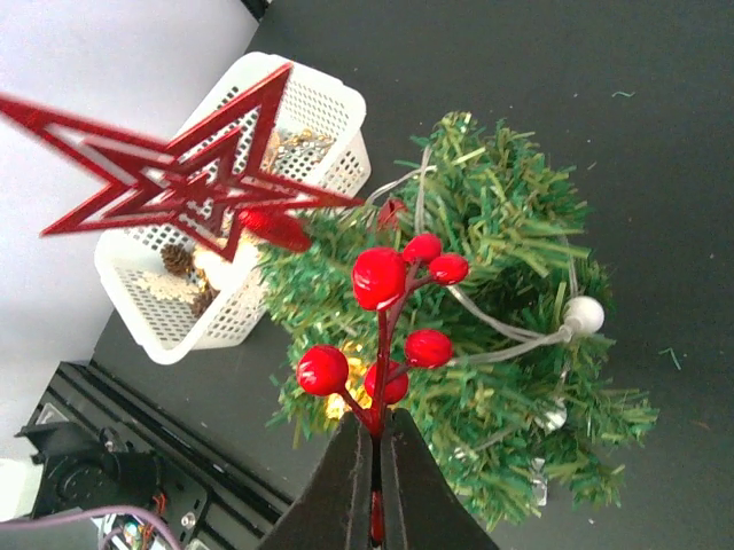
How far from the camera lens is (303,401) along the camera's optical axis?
20.9 cm

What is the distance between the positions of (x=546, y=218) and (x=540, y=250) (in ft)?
0.133

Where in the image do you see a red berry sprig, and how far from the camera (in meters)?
(389, 303), 0.088 meters

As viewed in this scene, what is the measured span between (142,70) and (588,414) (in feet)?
2.608

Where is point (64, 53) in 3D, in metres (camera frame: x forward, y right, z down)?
(0.630, -0.423, -0.317)

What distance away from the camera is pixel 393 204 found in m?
0.232

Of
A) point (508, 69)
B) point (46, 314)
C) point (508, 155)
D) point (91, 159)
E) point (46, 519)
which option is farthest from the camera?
point (46, 314)

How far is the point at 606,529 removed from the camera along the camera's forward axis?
1.051ft

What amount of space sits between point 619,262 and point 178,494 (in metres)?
0.512

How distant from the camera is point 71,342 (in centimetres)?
72.5

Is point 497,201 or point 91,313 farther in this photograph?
point 91,313

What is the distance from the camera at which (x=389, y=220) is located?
0.721ft

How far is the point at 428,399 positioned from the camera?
168 millimetres

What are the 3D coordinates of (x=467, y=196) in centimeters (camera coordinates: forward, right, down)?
(18.3, 4.3, -3.3)

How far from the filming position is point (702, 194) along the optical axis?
1.207 ft

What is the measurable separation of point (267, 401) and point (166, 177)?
42.6 centimetres

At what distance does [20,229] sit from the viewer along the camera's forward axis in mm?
633

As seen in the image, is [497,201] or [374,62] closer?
[497,201]
